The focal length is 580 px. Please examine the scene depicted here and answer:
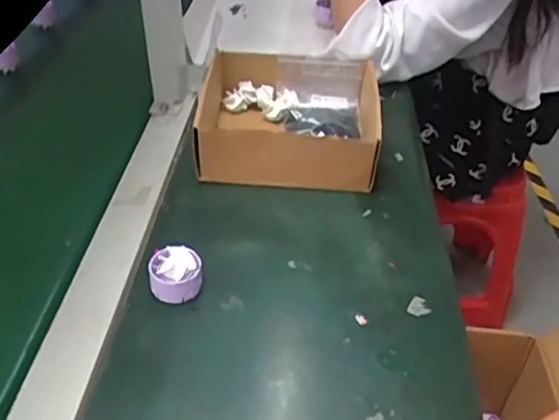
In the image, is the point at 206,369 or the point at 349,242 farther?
the point at 349,242

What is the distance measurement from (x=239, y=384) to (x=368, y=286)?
15.9 cm

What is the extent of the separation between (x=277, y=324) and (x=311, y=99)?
0.352 meters

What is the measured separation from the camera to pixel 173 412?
43.2 cm

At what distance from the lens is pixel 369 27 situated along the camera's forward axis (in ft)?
2.446

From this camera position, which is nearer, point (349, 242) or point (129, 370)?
point (129, 370)

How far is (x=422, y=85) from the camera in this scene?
1.003 m

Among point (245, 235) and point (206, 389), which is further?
point (245, 235)

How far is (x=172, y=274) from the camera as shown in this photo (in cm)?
50.8

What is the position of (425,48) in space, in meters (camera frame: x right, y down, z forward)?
(0.199, -0.220, 0.789)

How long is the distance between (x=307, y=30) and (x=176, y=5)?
314 mm

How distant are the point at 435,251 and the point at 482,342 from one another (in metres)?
0.592

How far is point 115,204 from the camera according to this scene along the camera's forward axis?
0.611 m

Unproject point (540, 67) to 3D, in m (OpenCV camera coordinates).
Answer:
(0.395, -0.216, 0.875)

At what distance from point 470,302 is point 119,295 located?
91.3cm

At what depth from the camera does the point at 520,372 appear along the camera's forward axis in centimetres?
109.3

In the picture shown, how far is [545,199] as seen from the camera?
1714 millimetres

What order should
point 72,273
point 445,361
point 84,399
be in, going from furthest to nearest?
point 72,273, point 445,361, point 84,399

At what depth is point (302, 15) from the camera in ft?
3.162

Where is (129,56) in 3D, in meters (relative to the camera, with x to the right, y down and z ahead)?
(-0.280, -0.285, 1.078)

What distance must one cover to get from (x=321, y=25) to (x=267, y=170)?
0.381 metres

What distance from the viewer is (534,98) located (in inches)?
36.64

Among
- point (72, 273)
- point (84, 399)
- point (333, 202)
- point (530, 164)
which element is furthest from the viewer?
point (530, 164)
